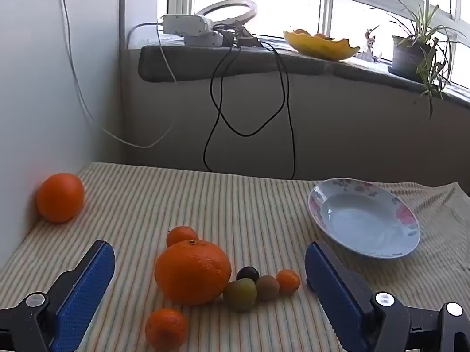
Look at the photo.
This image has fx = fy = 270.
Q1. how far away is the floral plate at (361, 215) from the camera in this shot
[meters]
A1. 0.366 m

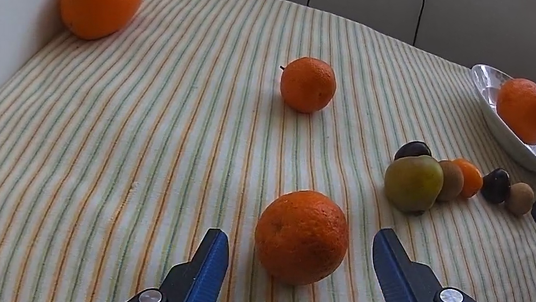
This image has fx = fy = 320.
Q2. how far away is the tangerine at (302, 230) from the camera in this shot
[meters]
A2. 0.113 m

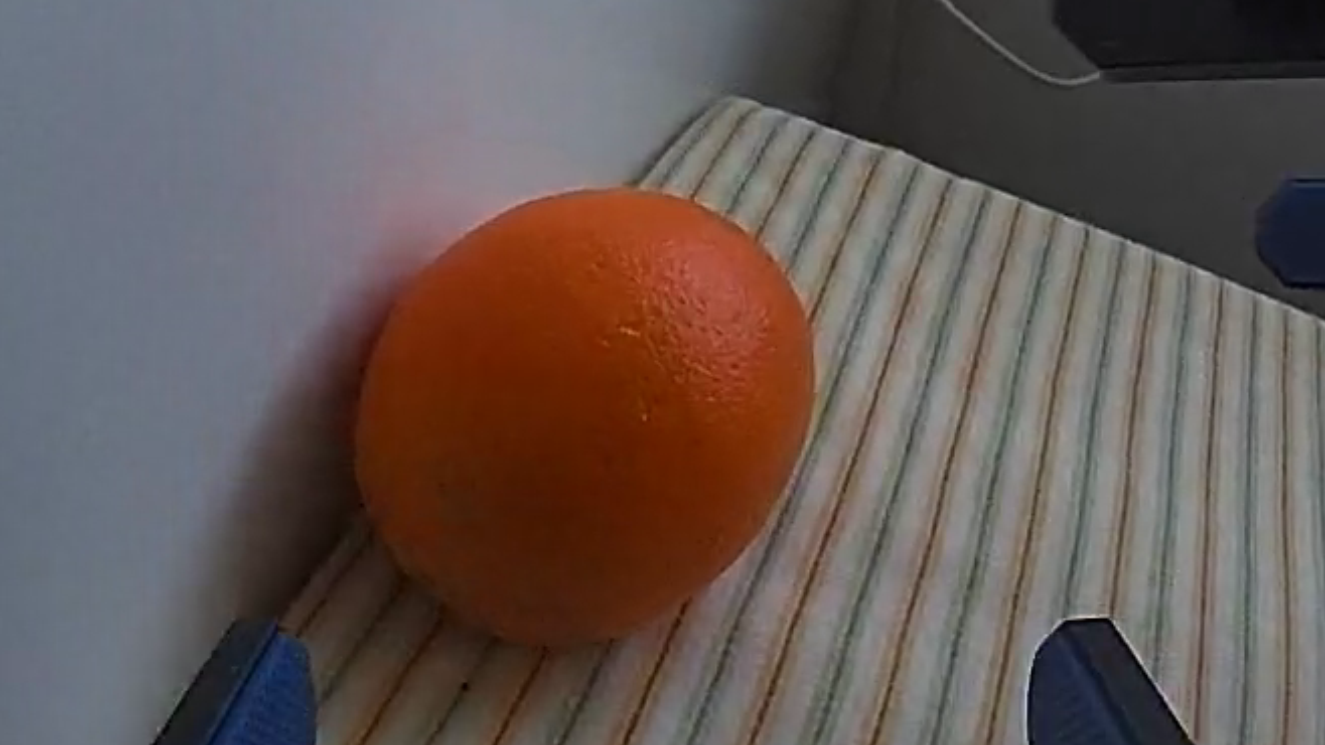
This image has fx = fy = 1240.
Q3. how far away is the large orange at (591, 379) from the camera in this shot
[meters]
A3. 0.165 m

